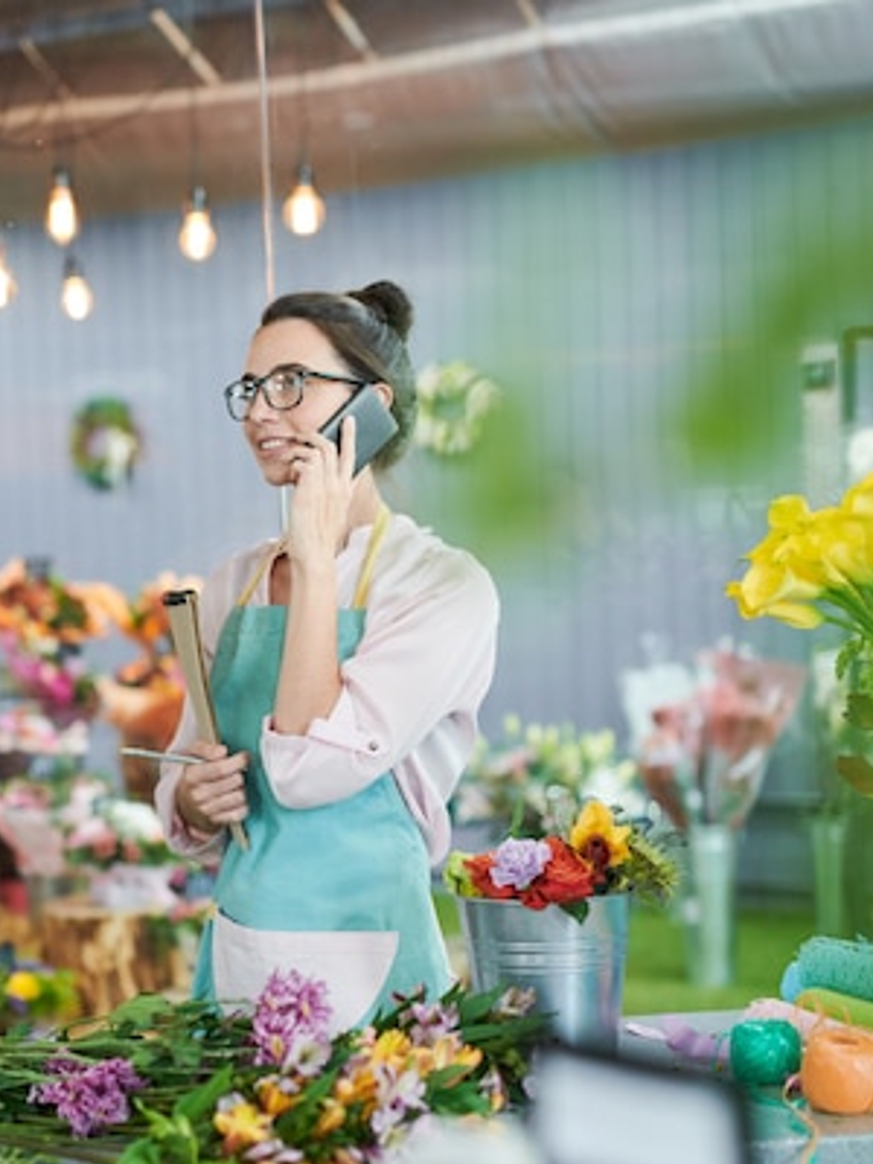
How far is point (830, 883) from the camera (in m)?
6.082
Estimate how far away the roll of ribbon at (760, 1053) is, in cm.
202.0
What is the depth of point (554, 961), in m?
2.043
